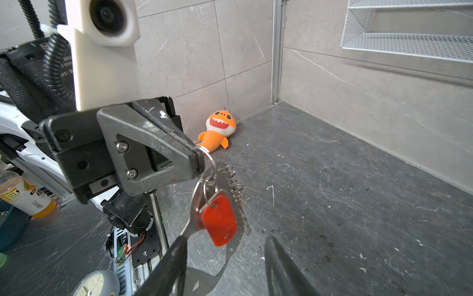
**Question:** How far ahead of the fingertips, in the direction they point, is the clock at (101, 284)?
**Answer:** Around 131 mm.

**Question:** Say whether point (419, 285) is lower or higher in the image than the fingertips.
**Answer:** Lower.

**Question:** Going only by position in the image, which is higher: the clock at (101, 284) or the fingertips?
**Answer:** The fingertips.

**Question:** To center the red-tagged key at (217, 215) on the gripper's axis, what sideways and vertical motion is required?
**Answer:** 4 mm left / 4 mm up.

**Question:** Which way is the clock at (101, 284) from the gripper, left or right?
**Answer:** Left.

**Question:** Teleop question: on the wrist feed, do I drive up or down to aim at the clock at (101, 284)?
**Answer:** Down.

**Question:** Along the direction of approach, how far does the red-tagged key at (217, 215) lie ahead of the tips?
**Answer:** Around 15 mm.

